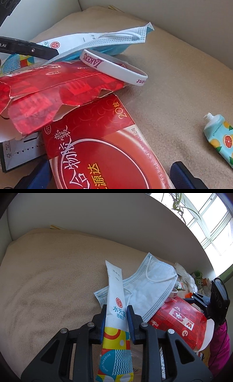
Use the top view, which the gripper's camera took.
From where this photo was taken, how far away is the white wristband seen at column 113, row 66? Report lengths in m. Format: JSON

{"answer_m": 0.128}

Find the depth of the flat red box seen at column 115, row 179. Report lengths in m. Format: JSON

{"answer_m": 0.086}

Camera distance of pixel column 71, row 163? Report lengths in m. Format: JSON

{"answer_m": 0.092}

How far does pixel column 172, row 25 lie from the point of view of this shot? Report lengths in m. Format: JSON

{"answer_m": 0.277}

Pick the farther one: pixel column 145, row 123 or pixel column 212, row 70. Format: JSON

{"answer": "pixel column 212, row 70"}

